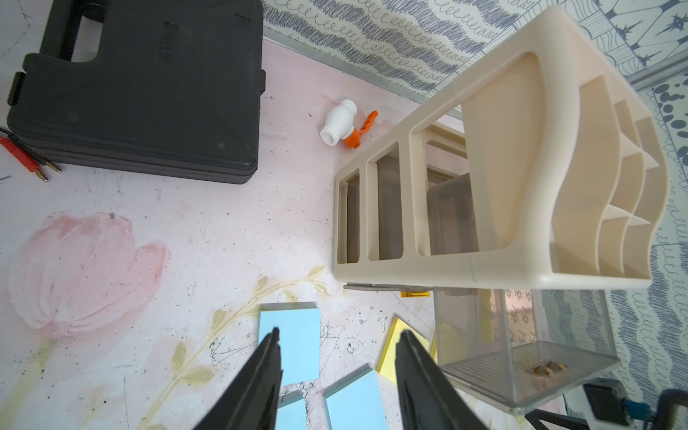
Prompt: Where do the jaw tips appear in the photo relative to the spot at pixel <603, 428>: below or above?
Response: above

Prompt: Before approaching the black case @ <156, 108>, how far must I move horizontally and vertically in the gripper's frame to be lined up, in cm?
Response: left by 17.2 cm; up by 6.5 cm

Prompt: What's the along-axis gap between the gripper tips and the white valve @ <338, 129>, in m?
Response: around 0.323 m

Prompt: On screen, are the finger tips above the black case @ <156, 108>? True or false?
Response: false

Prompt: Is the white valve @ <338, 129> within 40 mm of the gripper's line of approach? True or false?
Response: true

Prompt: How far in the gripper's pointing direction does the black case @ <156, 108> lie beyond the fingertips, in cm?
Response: around 18.1 cm

